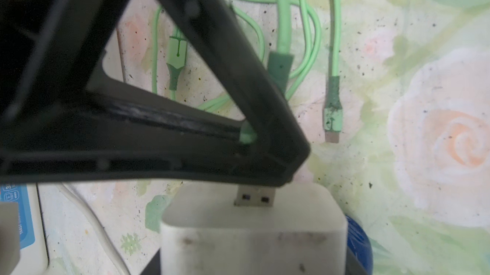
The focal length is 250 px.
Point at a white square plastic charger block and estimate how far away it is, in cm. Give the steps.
Pixel: (254, 235)
Endpoints: (161, 260), (345, 260)
Apparent span = 345 - 161 = 184 px
Real span ≈ 5.1 cm
Depth = focal length · real span / apparent span = 250 · 5.1 / 184 = 6.9 cm
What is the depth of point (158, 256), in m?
0.081
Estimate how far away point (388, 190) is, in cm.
14.5
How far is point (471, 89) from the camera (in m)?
0.124
